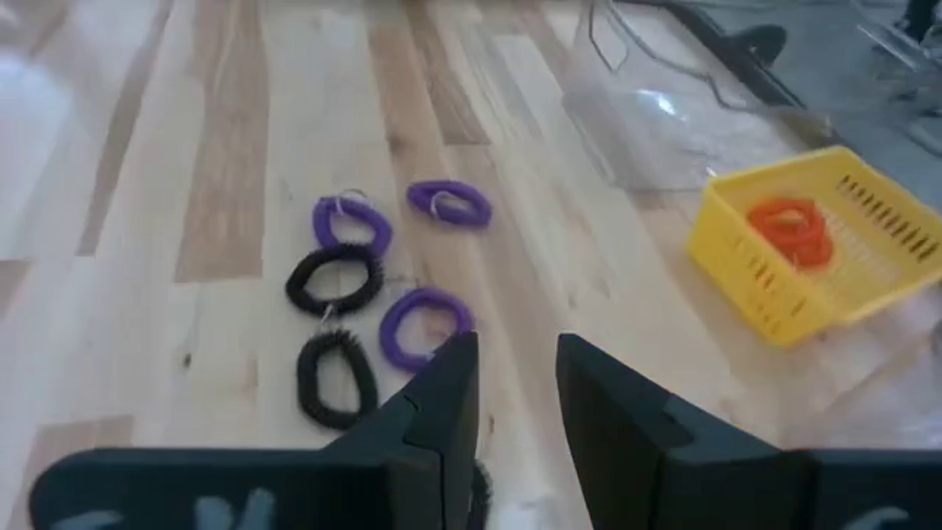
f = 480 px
> Which direction and how far sideways to align the fingertips with the purple keychain @ (423, 193)? No need to be exact.
Left by 2 inches.
> Check: the yellow tray @ (885, 228) lies to the left of the end effector?
No.
> How far is the purple keychain @ (423, 193) in front of your fingers, counting only the direction they point? No need to be exact.
Approx. 9 inches.
> how far ahead along the gripper direction is the yellow tray @ (885, 228)
No need to be exact.
Approx. 9 inches.
